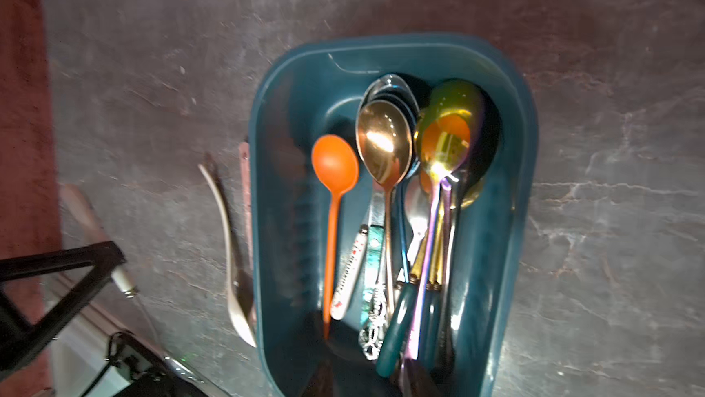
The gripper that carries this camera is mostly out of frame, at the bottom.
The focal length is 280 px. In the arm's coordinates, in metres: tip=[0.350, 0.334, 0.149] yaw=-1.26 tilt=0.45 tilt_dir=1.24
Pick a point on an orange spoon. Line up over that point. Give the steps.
Orange spoon: pixel (335, 161)
Going straight down, the gripper lands at: (423, 270)
Offset right in the picture ~ -0.073 m
Offset up in the picture ~ 0.068 m
Picture right, in the arm's axes = (cos(yaw), sin(yaw)) = (cos(-1.26), sin(-1.26)) = (0.306, -0.952)
Picture up, in the arm's axes = (-sin(yaw), cos(yaw)) = (0.952, 0.306)
Move = offset right * picture right + offset up * picture up = -0.073 * (0.306, -0.952) + 0.068 * (0.952, 0.306) = (0.042, 0.090) m
New position = tip + move = (0.350, 0.334) + (0.042, 0.090) = (0.392, 0.424) m
Distance to move = sqrt(0.042**2 + 0.090**2) = 0.099 m
Already lined up (within 0.02 m)? 0.099 >= 0.02, so no
